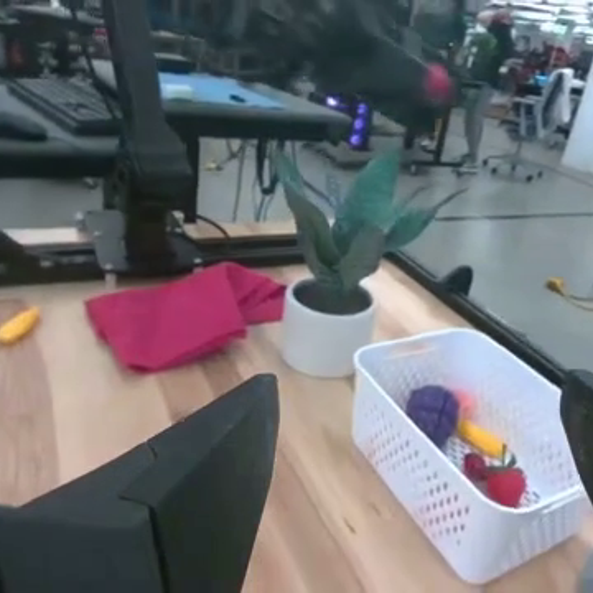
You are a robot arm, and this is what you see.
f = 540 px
Is the red berry located at <506, 480> at a distance of less than 7.5 inches from the tips of the gripper fingers? Return a boolean. false
